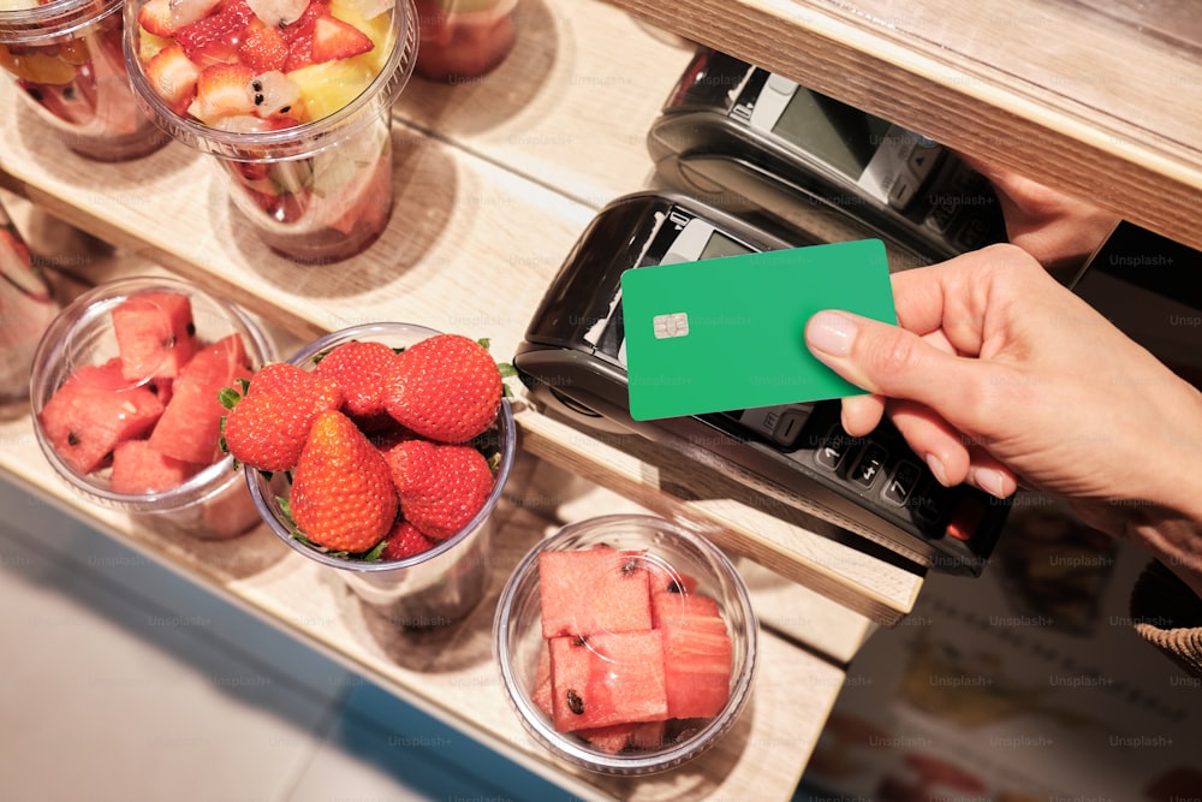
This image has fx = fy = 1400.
- What depth does the camera see the plastic fruit cup at (422, 572) at? Reply in plain English.
- Roughly 519 millimeters from the viewpoint.
- What distance is point (1047, 302) from the camera at? Reply in plain English.
- Estimated at 461 millimeters.
- From where the camera stands, is point (122, 494) or the green credit card at (744, 326) closer? Reply in plain English.
- I'd say the green credit card at (744, 326).
- Judge whether the payment terminal at (741, 437) lies more than 200 millimeters away from the camera. Reply YES or NO.
- YES
- How far off is the whole strawberry at (341, 487) from whoever took this picture? Reply in plain English.
- 448 millimeters.
